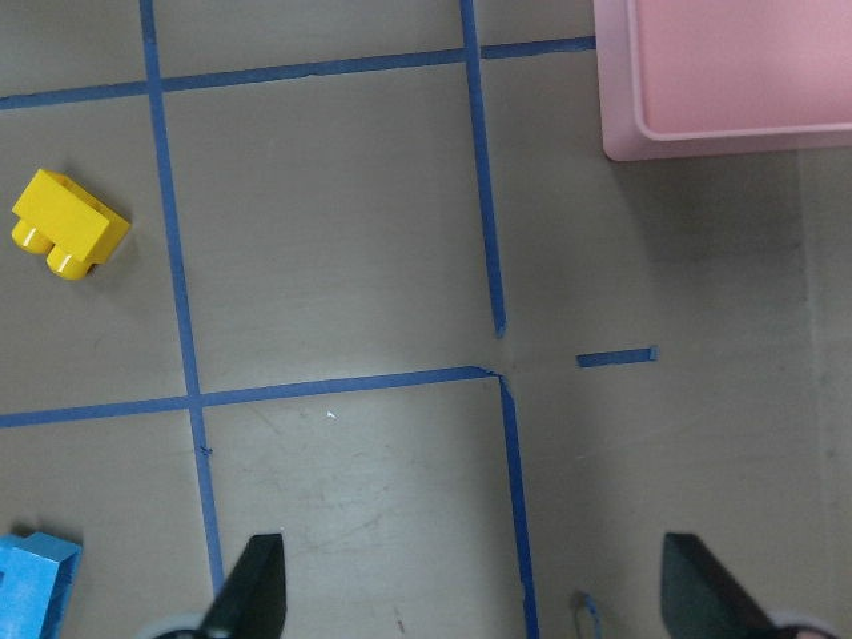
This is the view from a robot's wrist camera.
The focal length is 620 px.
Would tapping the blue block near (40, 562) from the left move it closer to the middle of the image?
yes
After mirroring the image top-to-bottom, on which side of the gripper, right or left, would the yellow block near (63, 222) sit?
left
